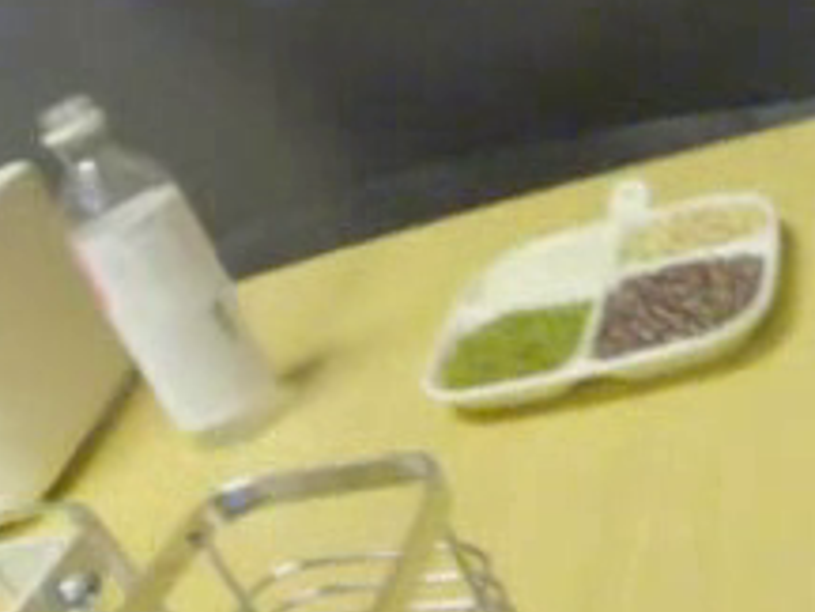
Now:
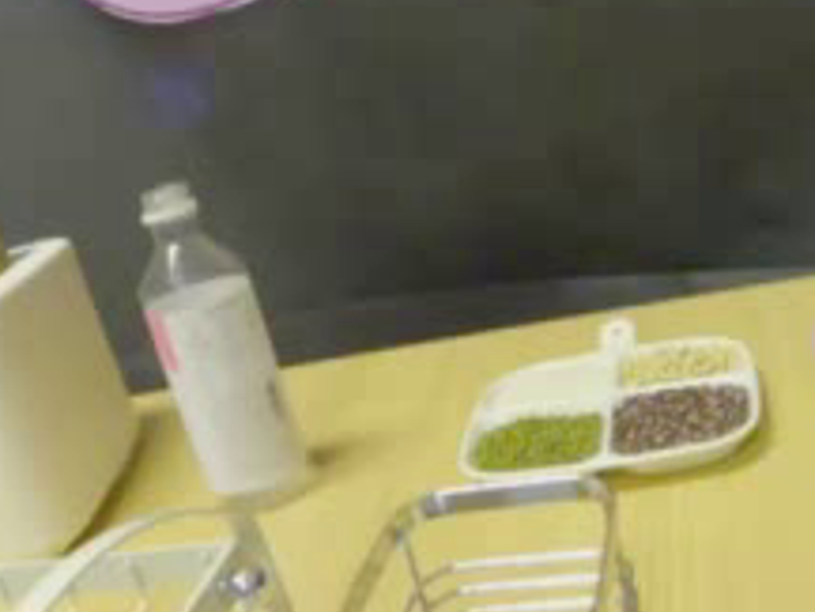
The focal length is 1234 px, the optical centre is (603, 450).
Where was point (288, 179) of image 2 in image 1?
[292, 56]
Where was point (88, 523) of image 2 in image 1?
[58, 476]
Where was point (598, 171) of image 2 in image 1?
[626, 13]
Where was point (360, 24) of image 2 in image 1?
out of view
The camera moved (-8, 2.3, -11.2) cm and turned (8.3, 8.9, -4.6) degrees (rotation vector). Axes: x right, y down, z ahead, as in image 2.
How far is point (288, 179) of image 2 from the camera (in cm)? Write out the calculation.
Match in image 1: (292, 56)
Lens distortion: too large to triangulate
Depth by eye: about 94.8 cm
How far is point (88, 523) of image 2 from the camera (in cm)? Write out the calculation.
Match in image 1: (58, 476)
Lens distortion: too large to triangulate
Depth by eye: about 65.1 cm
